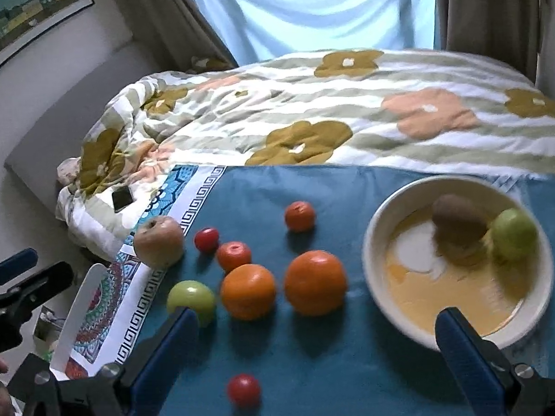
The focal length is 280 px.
Suppose the robot is aiming for the orange at pixel 315,284 but is positioned above the green apple at pixel 187,294 by mistake. To fix this, should it move right or left?

right

Which of the red tomato at pixel 243,387 or the orange at pixel 315,284 would leave more free room in a box after being packed?

the red tomato

